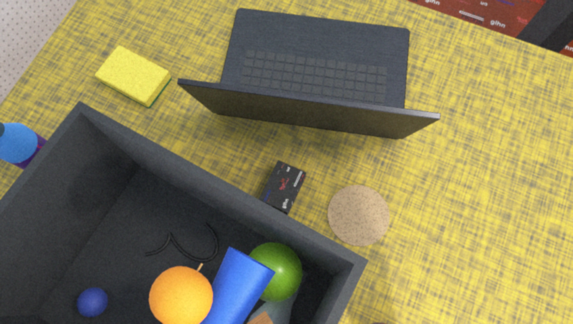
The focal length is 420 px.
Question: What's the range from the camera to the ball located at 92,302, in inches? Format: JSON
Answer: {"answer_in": 24.0}

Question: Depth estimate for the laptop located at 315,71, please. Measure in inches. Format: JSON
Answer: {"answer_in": 30.1}

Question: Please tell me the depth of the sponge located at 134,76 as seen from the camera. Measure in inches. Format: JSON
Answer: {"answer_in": 29.4}

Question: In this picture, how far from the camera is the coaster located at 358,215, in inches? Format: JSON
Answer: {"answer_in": 27.0}

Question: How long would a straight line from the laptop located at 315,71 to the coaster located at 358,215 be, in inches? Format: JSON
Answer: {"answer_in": 10.8}

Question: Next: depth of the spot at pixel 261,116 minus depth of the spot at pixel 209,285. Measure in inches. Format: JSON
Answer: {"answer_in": 9.0}

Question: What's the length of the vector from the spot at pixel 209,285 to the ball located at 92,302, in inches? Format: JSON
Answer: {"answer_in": 9.7}

